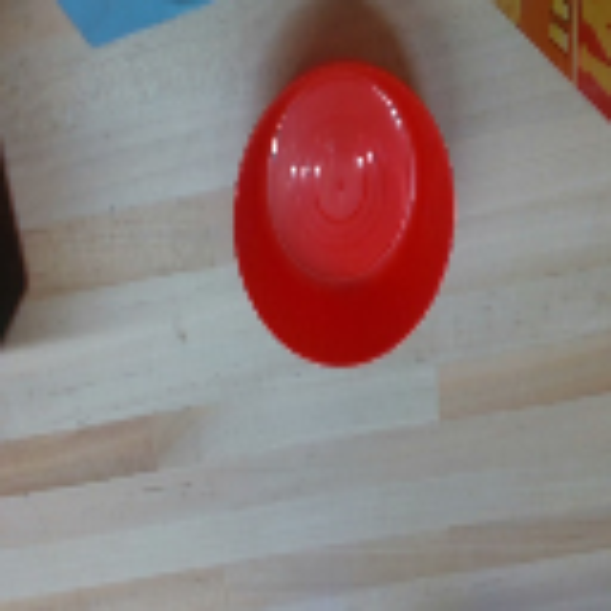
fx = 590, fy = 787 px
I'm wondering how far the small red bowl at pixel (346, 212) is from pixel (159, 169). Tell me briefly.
That's roughly 111 mm.
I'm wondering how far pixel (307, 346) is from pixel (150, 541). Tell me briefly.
That's roughly 198 mm.
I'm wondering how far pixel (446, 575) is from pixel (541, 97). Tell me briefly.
That's roughly 277 mm.
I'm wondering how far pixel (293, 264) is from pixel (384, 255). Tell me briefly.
That's roughly 56 mm.
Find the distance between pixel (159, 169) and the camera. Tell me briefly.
Roughly 346 mm.
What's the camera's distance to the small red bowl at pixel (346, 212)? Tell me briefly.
Looks like 353 mm.
